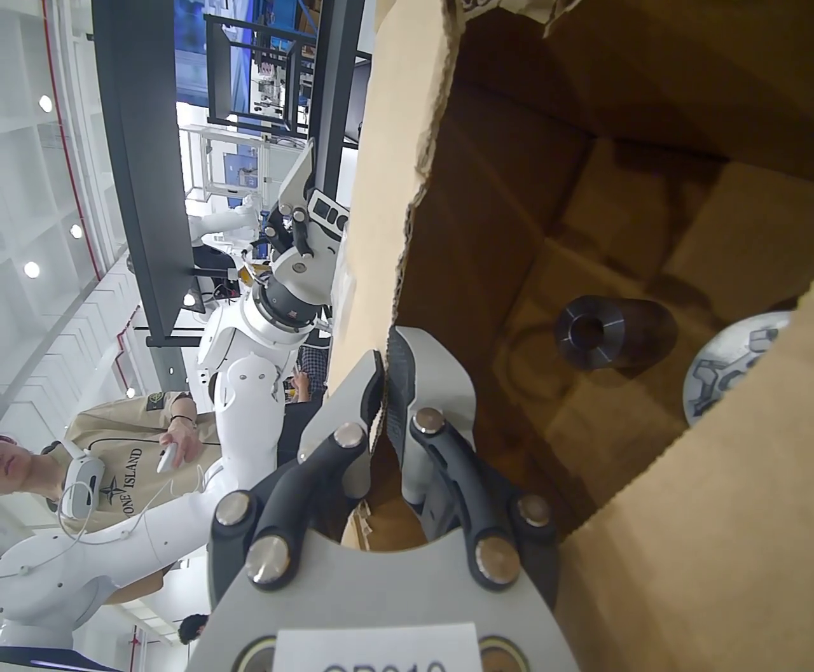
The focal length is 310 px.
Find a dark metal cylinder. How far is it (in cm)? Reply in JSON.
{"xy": [598, 332], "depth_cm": 16.2}
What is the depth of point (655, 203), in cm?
17.1
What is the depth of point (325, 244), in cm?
26.2
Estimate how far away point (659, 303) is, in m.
0.16
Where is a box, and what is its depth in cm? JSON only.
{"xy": [614, 147], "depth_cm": 18.8}
